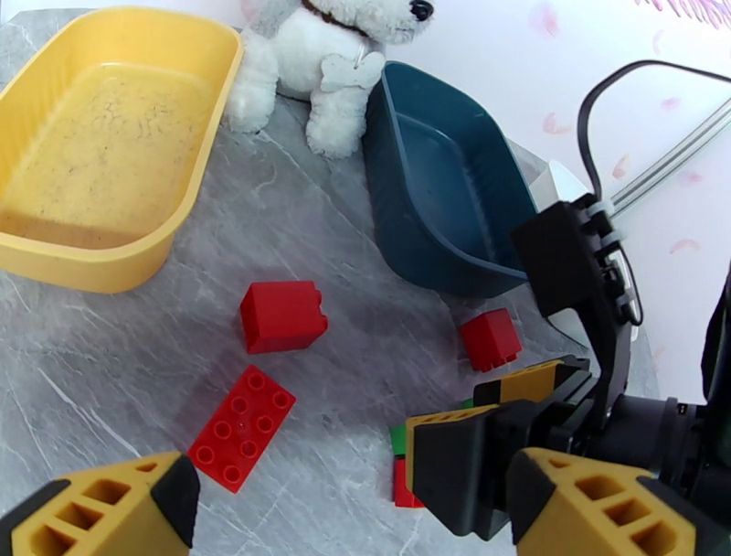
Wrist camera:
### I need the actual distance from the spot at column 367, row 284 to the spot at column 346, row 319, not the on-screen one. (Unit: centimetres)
3.5 cm

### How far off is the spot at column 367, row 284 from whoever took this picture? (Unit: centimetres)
28.3 cm

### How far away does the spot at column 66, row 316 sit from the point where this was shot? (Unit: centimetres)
17.0 cm

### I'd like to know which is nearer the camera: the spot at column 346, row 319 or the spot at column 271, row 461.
the spot at column 271, row 461

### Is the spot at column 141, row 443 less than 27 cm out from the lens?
yep

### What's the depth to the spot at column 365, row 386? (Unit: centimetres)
24.5 cm

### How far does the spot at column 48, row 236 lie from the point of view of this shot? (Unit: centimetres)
17.8 cm

